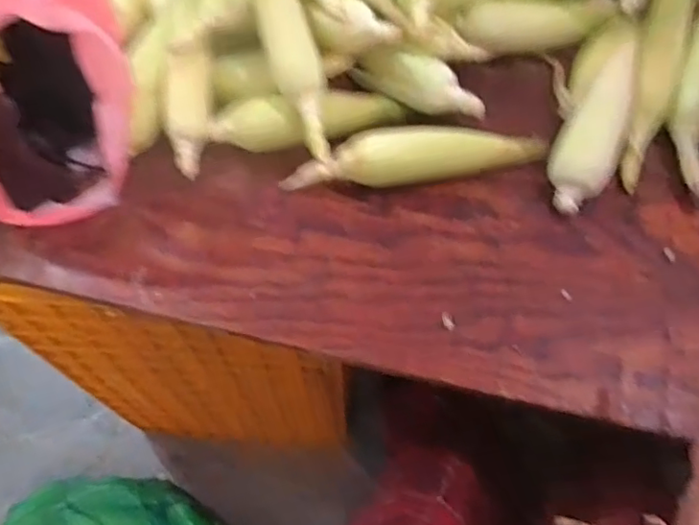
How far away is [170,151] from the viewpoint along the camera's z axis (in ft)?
2.321

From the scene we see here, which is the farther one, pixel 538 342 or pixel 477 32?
pixel 477 32

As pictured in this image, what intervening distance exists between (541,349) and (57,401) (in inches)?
44.82

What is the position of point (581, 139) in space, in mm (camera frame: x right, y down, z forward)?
(259, -132, 680)

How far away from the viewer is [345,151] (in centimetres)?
66.0

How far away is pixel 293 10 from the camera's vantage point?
0.664 m

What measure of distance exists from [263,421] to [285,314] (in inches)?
23.08

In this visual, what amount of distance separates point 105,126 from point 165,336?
0.852ft

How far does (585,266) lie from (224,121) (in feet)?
1.426

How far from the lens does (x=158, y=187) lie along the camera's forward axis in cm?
68.7

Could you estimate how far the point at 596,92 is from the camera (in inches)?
27.21

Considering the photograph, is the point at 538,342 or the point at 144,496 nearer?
the point at 538,342

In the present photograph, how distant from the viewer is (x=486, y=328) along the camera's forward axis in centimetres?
59.9

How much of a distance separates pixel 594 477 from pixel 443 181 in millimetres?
375

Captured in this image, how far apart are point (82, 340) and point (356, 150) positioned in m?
0.455

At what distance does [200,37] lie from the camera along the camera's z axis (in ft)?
2.223

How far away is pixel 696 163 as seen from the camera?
26.99 inches

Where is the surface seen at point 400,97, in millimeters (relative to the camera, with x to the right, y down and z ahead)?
(60, -191, 726)

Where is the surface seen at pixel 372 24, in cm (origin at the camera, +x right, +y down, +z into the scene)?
(2.3, -24.5, 65.2)

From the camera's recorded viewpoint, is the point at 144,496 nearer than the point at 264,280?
No

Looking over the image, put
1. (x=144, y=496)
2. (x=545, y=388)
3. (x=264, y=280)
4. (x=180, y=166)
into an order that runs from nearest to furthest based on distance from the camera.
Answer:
(x=545, y=388)
(x=264, y=280)
(x=180, y=166)
(x=144, y=496)

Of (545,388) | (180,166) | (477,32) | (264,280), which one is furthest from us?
(477,32)

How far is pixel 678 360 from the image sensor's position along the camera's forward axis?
58.5cm
